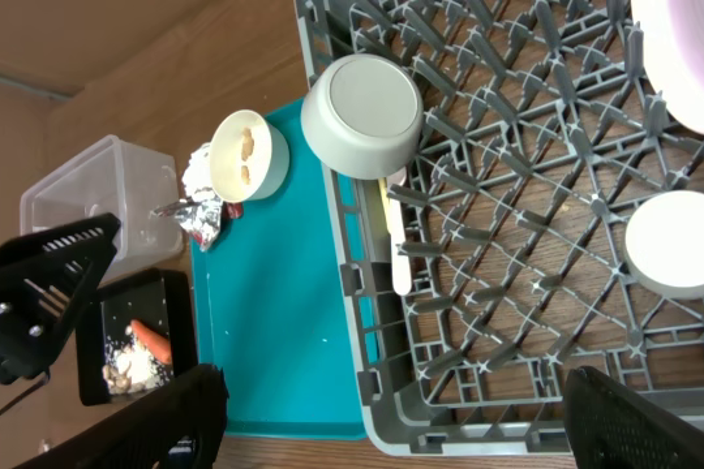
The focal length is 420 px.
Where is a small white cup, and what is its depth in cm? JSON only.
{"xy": [269, 160], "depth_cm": 51.3}
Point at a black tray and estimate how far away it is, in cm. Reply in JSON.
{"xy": [146, 288], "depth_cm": 69.7}
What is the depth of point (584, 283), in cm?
36.8
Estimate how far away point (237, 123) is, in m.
0.567
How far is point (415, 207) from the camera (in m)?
0.438
